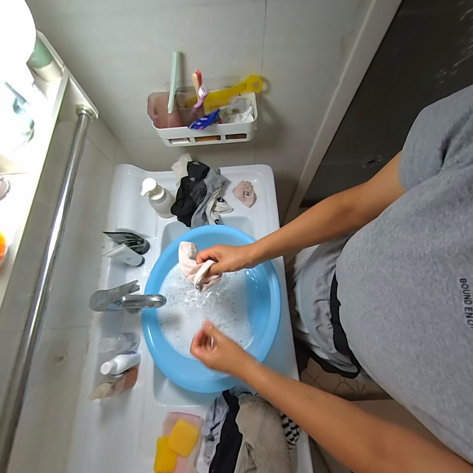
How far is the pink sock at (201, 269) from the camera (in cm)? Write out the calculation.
Edge pixels: (179, 244), (219, 280)
Physical span ~ 11.3 cm
Span in pixels = sqrt((219 - 179)**2 + (280 - 244)**2) = 54 px
Focal length ~ 210 px
Depth = focal length * physical span / span in pixels = 210 * 11.3 / 54 = 43.9 cm
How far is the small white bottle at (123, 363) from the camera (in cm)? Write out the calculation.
Edge pixels: (101, 374), (139, 353)
Physical span ~ 10.0 cm
Span in pixels = sqrt((139 - 101)**2 + (374 - 353)**2) = 43 px
Depth = focal length * physical span / span in pixels = 210 * 10.0 / 43 = 48.8 cm
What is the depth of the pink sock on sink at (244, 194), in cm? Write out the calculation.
Edge pixels: (236, 185), (255, 202)
Physical span ~ 7.8 cm
Span in pixels = sqrt((255 - 236)**2 + (202 - 185)**2) = 25 px
Depth = focal length * physical span / span in pixels = 210 * 7.8 / 25 = 65.5 cm
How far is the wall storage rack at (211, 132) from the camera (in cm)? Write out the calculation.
Edge pixels: (165, 145), (257, 110)
Physical span ~ 24.9 cm
Span in pixels = sqrt((257 - 165)**2 + (145 - 110)**2) = 98 px
Depth = focal length * physical span / span in pixels = 210 * 24.9 / 98 = 53.4 cm
